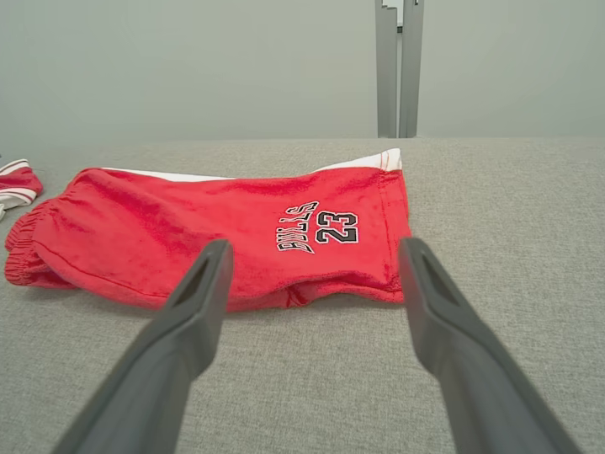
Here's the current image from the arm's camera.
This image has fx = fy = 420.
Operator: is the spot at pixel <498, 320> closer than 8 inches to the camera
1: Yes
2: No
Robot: 2: No
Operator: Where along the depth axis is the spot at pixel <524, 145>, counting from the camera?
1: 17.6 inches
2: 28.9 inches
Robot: 1: 17.6 inches
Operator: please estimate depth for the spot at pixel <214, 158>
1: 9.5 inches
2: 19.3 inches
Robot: 2: 19.3 inches
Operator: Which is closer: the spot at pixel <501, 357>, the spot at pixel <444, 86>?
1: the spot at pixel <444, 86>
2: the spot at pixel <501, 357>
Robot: 2: the spot at pixel <501, 357>
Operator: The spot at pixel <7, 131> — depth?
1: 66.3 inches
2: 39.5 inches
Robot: 2: 39.5 inches
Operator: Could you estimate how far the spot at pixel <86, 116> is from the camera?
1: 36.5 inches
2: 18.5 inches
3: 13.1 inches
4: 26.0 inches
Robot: 1: 36.5 inches
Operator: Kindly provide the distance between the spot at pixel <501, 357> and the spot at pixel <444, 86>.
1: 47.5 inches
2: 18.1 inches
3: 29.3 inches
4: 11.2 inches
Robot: 3: 29.3 inches
